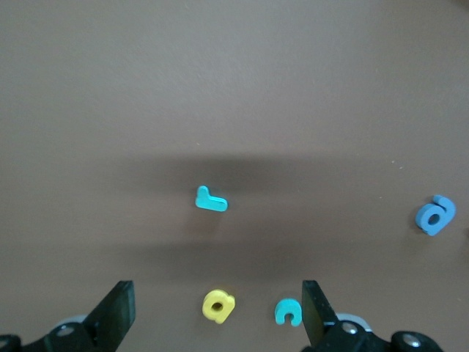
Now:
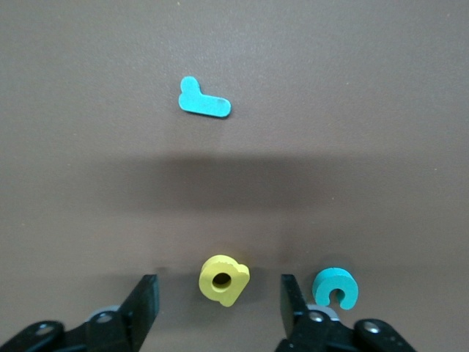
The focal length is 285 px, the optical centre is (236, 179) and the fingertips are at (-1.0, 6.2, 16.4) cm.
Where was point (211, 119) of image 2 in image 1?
[214, 212]
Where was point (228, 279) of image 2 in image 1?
[221, 306]
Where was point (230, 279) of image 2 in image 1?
[222, 306]
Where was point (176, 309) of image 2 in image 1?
[184, 327]
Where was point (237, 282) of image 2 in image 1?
[226, 308]
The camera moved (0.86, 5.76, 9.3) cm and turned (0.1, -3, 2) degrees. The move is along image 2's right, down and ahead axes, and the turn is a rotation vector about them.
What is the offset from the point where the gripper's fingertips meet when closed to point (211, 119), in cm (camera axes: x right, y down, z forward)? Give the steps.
In image 1: (214, 212)
Lens distortion: small
With the camera's turn undone = (214, 212) rotated by (-0.1, 3, -2) degrees = (230, 213)
Parallax in y = 213 - 119 = 94 px
Pixels from centre = 213 - 179 = 34 px
Depth = (focal length * move down - pixels from centre * move ahead) / parallax = (285 * 5.76 - 34 * 9.3) / 94 = (1641.6 - 316.2) / 94 = 1325.4 / 94 = 14.1 cm
Right of the camera = (x - centre x) * depth / focal length = (211 - 236) * 14.1 / 285 = -1.2 cm
Down from the camera = (y - centre y) * depth / focal length = (119 - 179) * 14.1 / 285 = -3.0 cm
Offset = (right, down, depth) - fingertips = (-1.2, -3.0, 14.1) - (-1.0, 6.2, 16.4) = (-0.2, -9.2, -2.3) cm
If I closed now, would that point be between the fingertips? no
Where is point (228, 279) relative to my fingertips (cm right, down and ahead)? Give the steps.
In image 1: (221, 306)
Lens distortion: small
With the camera's turn undone = (221, 306) rotated by (-0.1, 3, -2) degrees = (240, 307)
Parallax in y = 307 - 279 = 28 px
Pixels from centre = 307 - 179 = 128 px
Depth = (focal length * move down - pixels from centre * move ahead) / parallax = (285 * 5.76 - 128 * 9.3) / 28 = (1641.6 - 1190.4) / 28 = 451.2 / 28 = 16.1 cm
Right of the camera = (x - centre x) * depth / focal length = (228 - 236) * 16.1 / 285 = -0.5 cm
Down from the camera = (y - centre y) * depth / focal length = (279 - 179) * 16.1 / 285 = 5.6 cm
Offset = (right, down, depth) - fingertips = (-0.5, 5.6, 16.1) - (-1.0, 6.2, 16.4) = (0.5, -0.6, -0.3) cm
If I closed now, would that point be between the fingertips? yes
